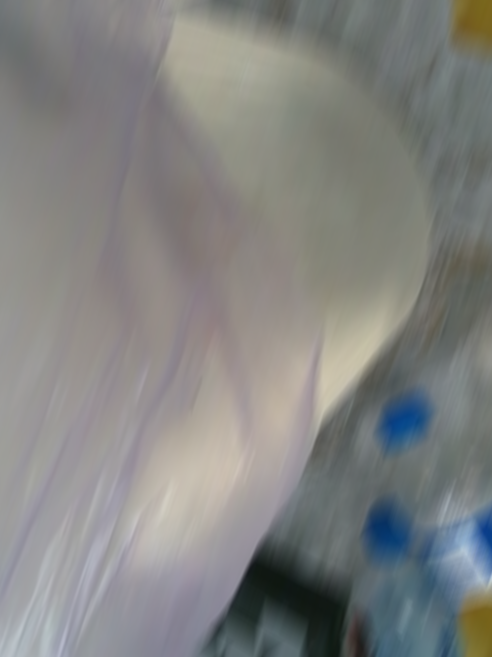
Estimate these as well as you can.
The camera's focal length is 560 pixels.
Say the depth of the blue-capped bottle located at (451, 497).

12.2 inches

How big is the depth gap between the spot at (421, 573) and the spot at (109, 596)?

9.5 inches

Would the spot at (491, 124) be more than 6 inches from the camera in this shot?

Yes

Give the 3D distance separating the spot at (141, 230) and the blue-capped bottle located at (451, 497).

10.6 inches

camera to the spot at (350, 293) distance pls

8.0 inches

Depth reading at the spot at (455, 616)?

13.0 inches

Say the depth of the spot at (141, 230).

4.2 inches

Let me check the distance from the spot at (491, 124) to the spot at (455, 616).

11.2 inches

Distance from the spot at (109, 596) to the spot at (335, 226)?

5.5 inches

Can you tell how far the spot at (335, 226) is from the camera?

7.7 inches

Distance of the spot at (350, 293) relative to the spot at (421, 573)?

8.9 inches

